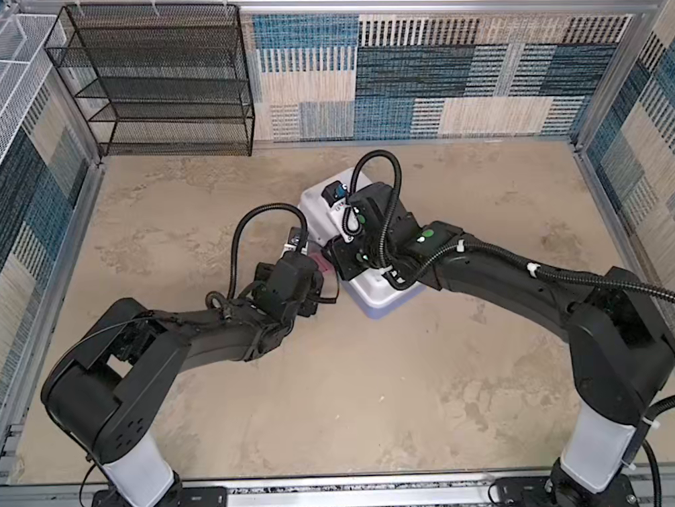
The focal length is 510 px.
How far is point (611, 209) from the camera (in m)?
1.159
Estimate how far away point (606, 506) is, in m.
0.698
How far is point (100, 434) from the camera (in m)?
0.450
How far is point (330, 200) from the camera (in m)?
0.798
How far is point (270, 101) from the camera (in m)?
1.176
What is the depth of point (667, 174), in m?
0.979
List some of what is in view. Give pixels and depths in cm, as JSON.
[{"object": "black wire shelf rack", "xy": [150, 79], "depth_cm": 112.6}]
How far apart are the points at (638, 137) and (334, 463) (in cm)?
87.9
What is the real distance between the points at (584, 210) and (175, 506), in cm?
96.4
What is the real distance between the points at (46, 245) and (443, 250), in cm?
84.1
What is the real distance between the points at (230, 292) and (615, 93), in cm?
95.0
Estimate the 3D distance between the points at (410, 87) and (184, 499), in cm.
90.5
